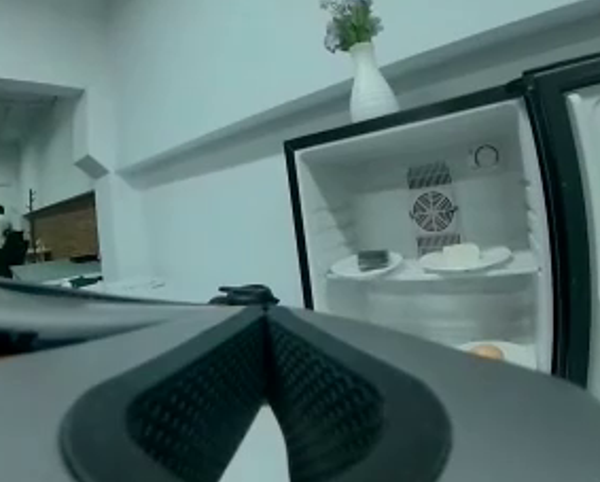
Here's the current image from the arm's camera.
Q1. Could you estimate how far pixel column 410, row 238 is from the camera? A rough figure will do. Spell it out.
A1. Two feet

